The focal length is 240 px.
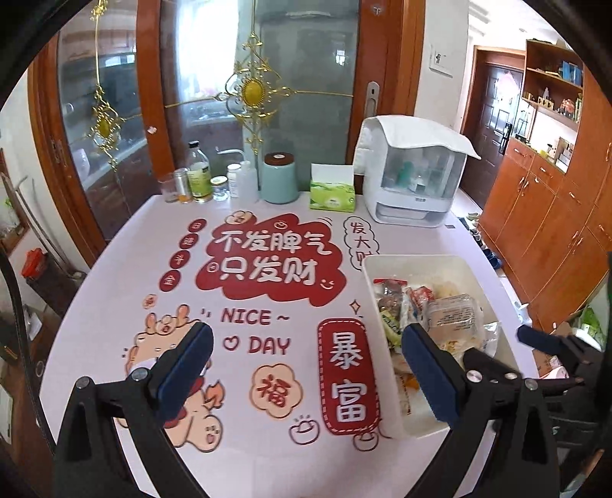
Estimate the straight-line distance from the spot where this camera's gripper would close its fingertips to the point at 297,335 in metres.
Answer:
0.278

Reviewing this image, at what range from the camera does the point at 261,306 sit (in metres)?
0.432

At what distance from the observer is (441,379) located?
68 mm

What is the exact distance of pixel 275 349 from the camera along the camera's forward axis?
0.371 metres

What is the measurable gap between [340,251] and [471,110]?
313.3 centimetres

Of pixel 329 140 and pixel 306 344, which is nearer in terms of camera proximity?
pixel 306 344

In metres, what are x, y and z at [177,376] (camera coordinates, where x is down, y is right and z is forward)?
(0.044, -0.048, 0.072)

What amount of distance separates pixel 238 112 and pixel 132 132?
1.474ft

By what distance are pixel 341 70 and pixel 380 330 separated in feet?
2.195

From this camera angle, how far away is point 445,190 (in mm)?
547

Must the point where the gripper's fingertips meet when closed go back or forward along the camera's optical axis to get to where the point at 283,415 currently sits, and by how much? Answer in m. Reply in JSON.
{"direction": "forward", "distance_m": 0.161}

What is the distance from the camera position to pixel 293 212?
659mm

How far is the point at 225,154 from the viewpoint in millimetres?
685

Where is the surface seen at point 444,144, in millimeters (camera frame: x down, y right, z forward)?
(-280, 339, 448)

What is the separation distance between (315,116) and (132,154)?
2.373 feet

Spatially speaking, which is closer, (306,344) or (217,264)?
(306,344)

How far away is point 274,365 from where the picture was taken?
0.349 meters

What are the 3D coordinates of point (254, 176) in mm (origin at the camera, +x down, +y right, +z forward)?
(-244, -147, 654)

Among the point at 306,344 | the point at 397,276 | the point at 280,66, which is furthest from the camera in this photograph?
the point at 280,66

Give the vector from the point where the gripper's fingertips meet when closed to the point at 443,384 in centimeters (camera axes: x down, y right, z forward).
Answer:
(1.1, 5.1, -6.4)

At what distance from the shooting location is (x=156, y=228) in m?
0.598

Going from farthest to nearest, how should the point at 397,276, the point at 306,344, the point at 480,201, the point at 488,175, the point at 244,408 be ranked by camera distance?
the point at 480,201 > the point at 488,175 > the point at 397,276 > the point at 306,344 > the point at 244,408

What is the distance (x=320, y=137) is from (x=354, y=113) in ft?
0.428

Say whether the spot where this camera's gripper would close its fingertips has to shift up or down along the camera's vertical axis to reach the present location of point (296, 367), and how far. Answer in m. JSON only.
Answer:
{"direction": "down", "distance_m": 0.138}

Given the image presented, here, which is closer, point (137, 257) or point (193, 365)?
point (193, 365)

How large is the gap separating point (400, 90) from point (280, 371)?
75.3cm

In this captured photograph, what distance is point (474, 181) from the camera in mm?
2355
